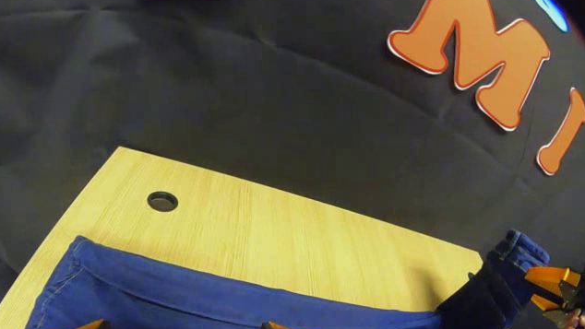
Query: Guess how far pixel (409,96) is from the lens. Reply in plain English.
Result: Seen from the camera, pixel (409,96) lies at a depth of 35.8 centimeters.
Query: Estimate the distance between the camera and pixel (427,173). Reply in plain English.
Result: Pixel (427,173) appears at a camera distance of 42.8 centimeters.
Query: I'm trying to tell which is farther from the camera, pixel (435,178) or pixel (379,91). Reply in plain English.
Result: Comparing pixel (379,91) and pixel (435,178), the more distant object is pixel (435,178).
Query: What's the camera depth reading for pixel (435,173)? Reply in plain English.
Result: The distance between the camera and pixel (435,173) comes out to 42.4 centimeters.
Query: I'd like the distance from the camera to pixel (361,152). Reply in plain English.
Result: Looking through the camera, pixel (361,152) is about 42.6 centimeters away.
Query: How far is pixel (399,112) from where the picture was taken? Reply in plain English.
Result: The camera sees pixel (399,112) at a depth of 37.6 centimeters.
